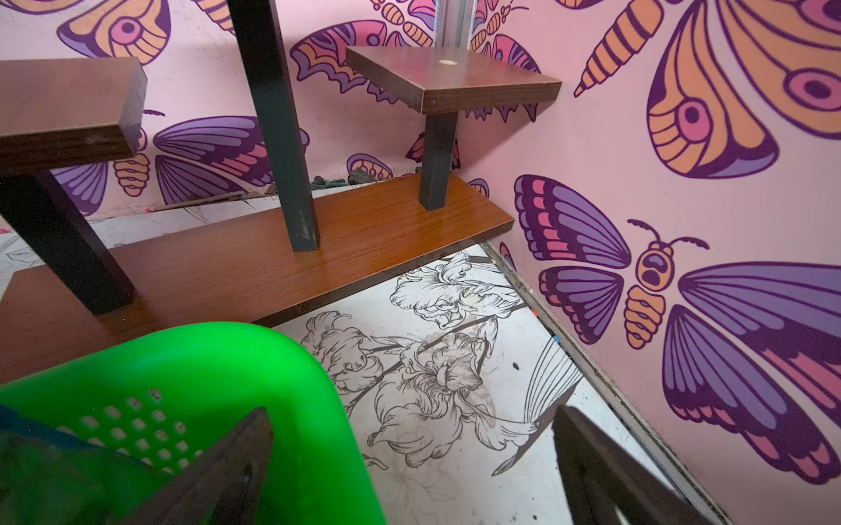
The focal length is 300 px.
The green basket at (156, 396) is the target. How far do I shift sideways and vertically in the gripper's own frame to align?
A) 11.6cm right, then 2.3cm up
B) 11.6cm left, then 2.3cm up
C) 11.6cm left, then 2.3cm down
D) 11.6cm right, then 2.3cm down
C) 11.6cm left, then 2.3cm down

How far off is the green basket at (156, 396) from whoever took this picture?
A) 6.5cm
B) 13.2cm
B) 13.2cm

